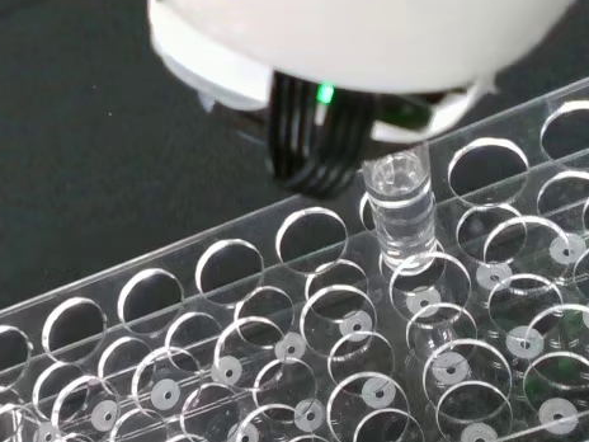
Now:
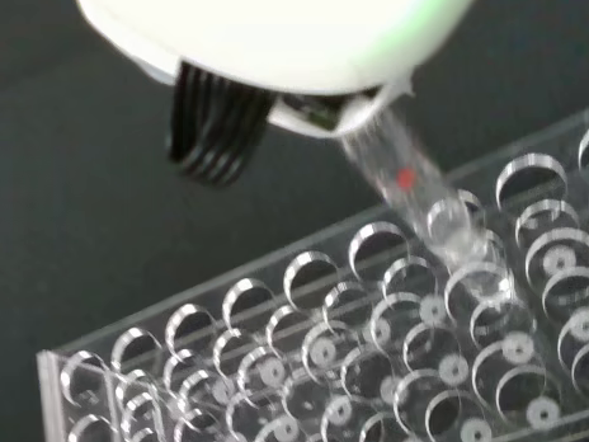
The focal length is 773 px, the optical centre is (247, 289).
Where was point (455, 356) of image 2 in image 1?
[380, 376]
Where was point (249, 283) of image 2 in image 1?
[153, 274]
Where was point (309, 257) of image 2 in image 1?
[229, 245]
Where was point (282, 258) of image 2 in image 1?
[198, 245]
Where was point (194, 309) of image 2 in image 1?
[84, 303]
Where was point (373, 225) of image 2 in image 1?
[307, 209]
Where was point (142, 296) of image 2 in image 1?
hidden
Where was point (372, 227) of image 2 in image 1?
[306, 212]
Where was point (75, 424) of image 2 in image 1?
out of view
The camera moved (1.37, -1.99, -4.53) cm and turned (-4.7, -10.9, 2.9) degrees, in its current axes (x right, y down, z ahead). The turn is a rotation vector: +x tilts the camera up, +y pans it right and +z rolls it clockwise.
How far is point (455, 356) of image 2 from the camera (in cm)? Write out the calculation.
In image 1: (380, 376)
Lens distortion: small
Without the rotation = (380, 376) rotated by (4.7, 10.9, -2.9) degrees = (540, 304)
Parallax in x = 540 − 455 = 85 px
Pixels from centre = 540 − 247 = 293 px
Depth = (focal length × move right − pixels from centre × move ahead) ÷ parallax = (773 × 1.37 − 293 × (-4.53)) ÷ 85 = (1059.01 − (-1327.29)) ÷ 85 = 2386.3 ÷ 85 = 28.1 cm
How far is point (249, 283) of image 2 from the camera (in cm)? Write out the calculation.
In image 1: (153, 274)
Lens distortion: small
Without the rotation = (153, 274) rotated by (4.7, 10.9, -2.9) degrees = (298, 211)
Parallax in y = 211 − 283 = -72 px
Pixels from centre = 211 − 289 = -78 px
Depth = (focal length × move down − pixels from centre × move ahead) ÷ parallax = (773 × (-1.99) − (-78) × (-4.53)) ÷ (-72) = (-1538.27 − 353.34) ÷ (-72) = -1891.61 ÷ (-72) = 26.3 cm
